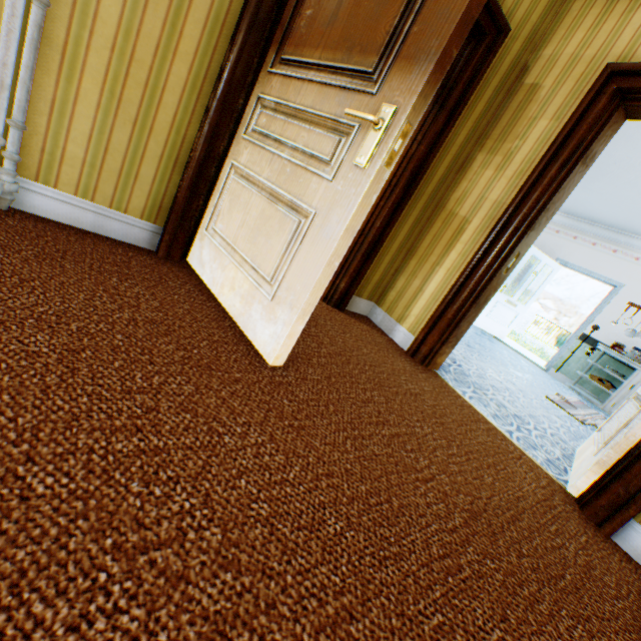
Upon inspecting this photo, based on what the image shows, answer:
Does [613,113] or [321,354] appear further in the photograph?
[613,113]

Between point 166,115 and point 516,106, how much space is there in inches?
105

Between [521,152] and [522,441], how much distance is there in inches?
87.9

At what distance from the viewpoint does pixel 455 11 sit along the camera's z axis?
1.10m

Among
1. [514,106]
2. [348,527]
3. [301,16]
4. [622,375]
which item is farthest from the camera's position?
[622,375]

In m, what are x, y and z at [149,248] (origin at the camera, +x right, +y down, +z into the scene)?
(-1.09, -0.46, 2.04)

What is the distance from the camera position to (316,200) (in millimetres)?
1445

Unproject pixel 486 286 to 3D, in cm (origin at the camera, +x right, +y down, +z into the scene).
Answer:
(133, -27, 257)

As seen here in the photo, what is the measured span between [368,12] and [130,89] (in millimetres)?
1190

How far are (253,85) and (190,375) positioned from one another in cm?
170

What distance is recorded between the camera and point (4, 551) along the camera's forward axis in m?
0.56

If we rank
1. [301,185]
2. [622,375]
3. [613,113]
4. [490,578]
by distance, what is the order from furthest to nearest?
1. [622,375]
2. [613,113]
3. [301,185]
4. [490,578]

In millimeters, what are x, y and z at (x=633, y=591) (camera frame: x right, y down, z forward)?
(1385, 1199, 1418)

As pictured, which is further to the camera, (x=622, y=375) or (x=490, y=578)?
(x=622, y=375)

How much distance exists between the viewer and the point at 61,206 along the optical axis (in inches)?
67.7

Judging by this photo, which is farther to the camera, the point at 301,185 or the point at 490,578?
the point at 301,185

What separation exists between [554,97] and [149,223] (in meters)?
3.05

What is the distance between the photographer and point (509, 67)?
260cm

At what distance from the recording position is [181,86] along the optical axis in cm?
170

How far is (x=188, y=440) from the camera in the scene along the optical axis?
95 centimetres

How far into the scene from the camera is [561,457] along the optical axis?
2.54 m

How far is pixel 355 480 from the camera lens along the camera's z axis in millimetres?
1150

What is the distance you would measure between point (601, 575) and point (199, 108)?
3.00 metres
